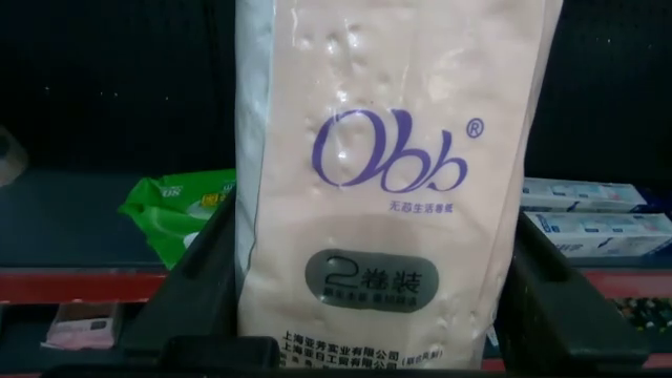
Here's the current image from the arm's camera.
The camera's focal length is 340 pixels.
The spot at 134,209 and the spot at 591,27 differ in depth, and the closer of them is the spot at 134,209.
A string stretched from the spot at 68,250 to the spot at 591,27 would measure 30.5 inches.
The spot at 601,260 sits 18.0 inches from the camera.
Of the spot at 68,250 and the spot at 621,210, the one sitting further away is the spot at 621,210.
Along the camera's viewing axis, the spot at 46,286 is 15.2 inches out.
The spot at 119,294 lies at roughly 15.7 inches from the camera.
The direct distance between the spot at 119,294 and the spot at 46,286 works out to 3.0 inches.
